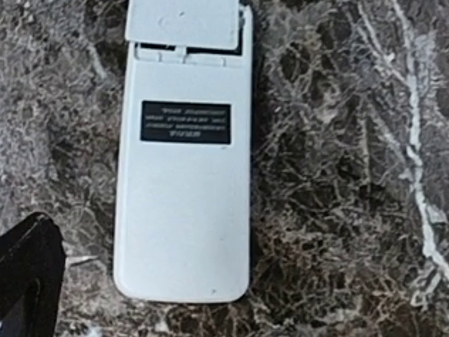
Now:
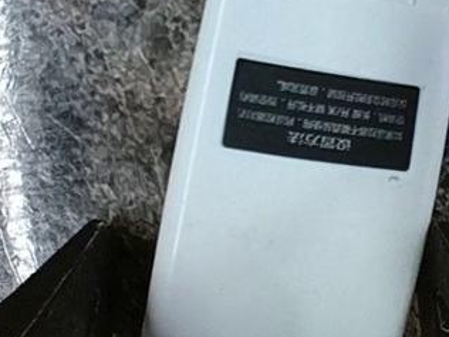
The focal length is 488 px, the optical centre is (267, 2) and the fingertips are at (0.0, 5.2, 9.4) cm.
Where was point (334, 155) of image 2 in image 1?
[193, 139]
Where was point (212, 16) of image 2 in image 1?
[129, 84]
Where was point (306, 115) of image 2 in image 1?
[177, 122]
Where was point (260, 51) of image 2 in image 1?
[153, 96]
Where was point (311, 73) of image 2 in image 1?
[177, 103]
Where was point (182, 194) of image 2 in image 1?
[125, 164]
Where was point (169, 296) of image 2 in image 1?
[125, 216]
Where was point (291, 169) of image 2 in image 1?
[174, 147]
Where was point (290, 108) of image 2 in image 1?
[169, 120]
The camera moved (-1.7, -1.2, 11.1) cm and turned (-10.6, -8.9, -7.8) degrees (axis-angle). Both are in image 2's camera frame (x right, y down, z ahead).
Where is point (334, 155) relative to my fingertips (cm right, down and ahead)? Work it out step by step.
Same point in image 1: (193, 139)
Lens distortion: small
Corrected for the turn = (193, 139) rotated by (10.6, 8.9, 7.8) degrees = (259, 39)
Disparity in y = 39 - 155 = -116 px
Pixels from centre = 39 - 2 = 37 px
Depth = (focal length × move down - pixels from centre × move ahead) / disparity = (488 × (-1.2) - 37 × 11.1) / (-116) = (-585.6 - 410.7) / (-116) = -996.3 / (-116) = 8.6 cm
Right of the camera = (x - centre x) × depth / focal length = (334 - 267) × 8.6 / 488 = 1.2 cm
Down from the camera = (y - centre y) × depth / focal length = (155 - 2) × 8.6 / 488 = 2.7 cm
Offset = (right, down, depth) - fingertips = (1.2, 2.7, 8.6) - (0.0, 5.2, 9.4) = (1.2, -2.5, -0.8) cm
If I closed now, would that point be between the fingertips? no
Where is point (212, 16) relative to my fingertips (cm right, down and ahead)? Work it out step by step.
Same point in image 1: (129, 84)
Lens distortion: too large to triangulate
Depth ≈ 9.2 cm
Right of the camera = (x - centre x) × depth / focal length = (212 - 267) × 9.2 / 488 = -1.0 cm
Down from the camera = (y - centre y) × depth / focal length = (16 - 2) × 9.2 / 488 = 0.3 cm
Offset = (right, down, depth) - fingertips = (-1.0, 0.3, 9.2) - (0.0, 5.2, 9.4) = (-1.0, -4.9, -0.2) cm
If I closed now, would that point be between the fingertips? no
